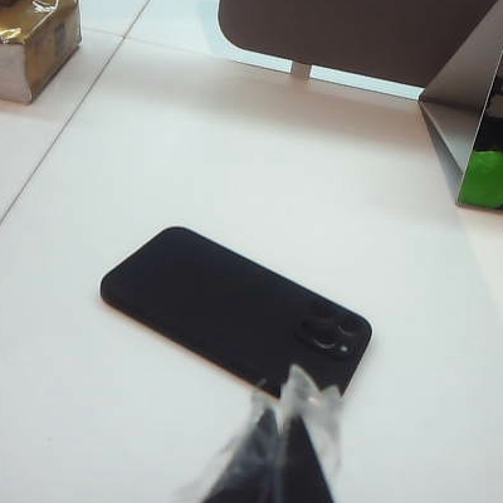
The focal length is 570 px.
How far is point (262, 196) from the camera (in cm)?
47.4
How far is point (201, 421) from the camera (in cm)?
30.3
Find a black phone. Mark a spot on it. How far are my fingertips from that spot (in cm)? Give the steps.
Where the fingertips would meet: pixel (279, 435), depth ≈ 9.5 cm
Black phone: pixel (228, 308), depth ≈ 35.6 cm
Ahead = object depth - fingertip depth = 35.6 - 9.5 = 26.1 cm
Right of the fingertips ≈ -5.7 cm
Down from the fingertips ≈ 2.6 cm
Straight-line distance = √(ahead² + right² + down²) = √(26.1² + (-5.7)² + 2.6²) = 26.8 cm
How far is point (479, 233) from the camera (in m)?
0.507
